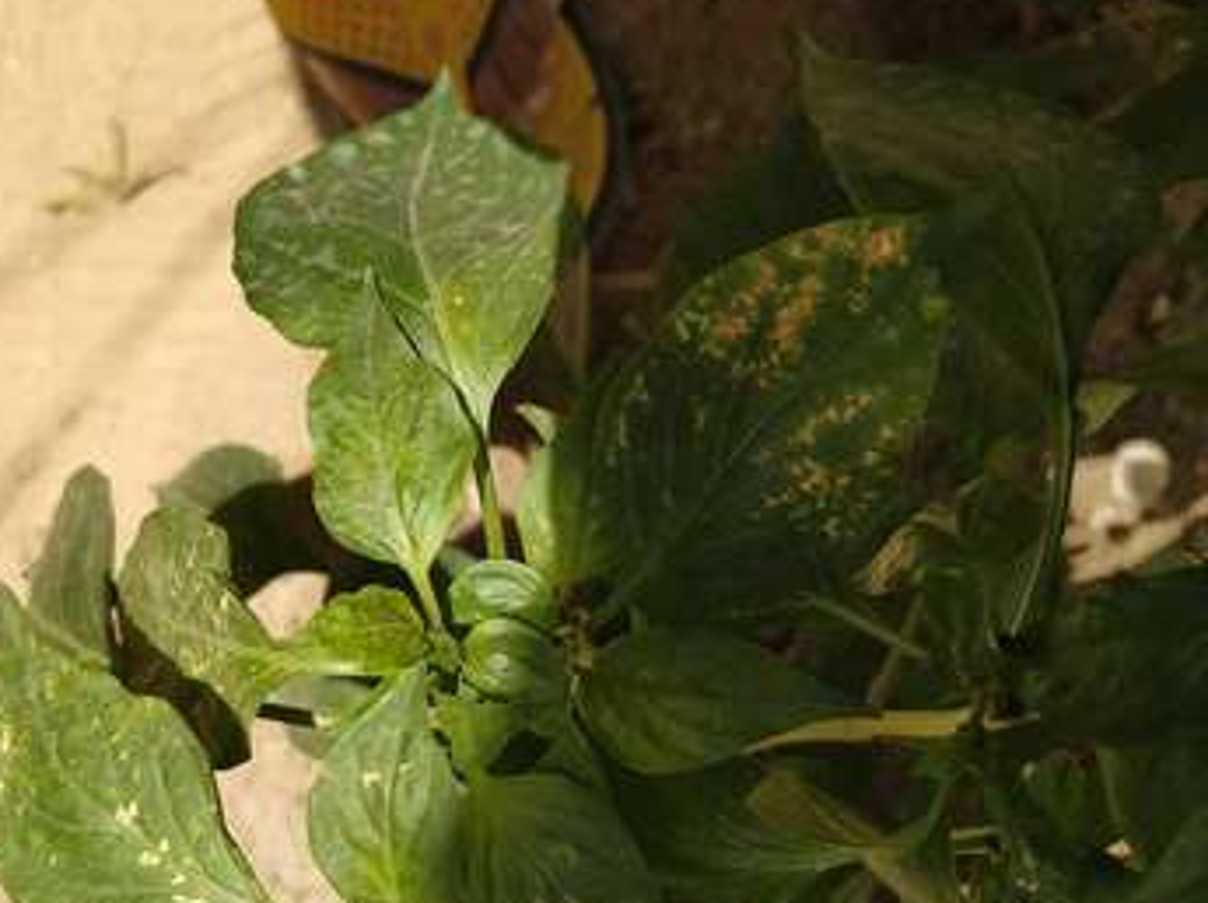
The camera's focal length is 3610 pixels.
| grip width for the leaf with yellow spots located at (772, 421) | 0.06m |
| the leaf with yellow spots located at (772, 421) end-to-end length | 0.09m |
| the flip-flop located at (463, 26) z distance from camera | 1.16m |
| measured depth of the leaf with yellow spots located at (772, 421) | 0.67m |
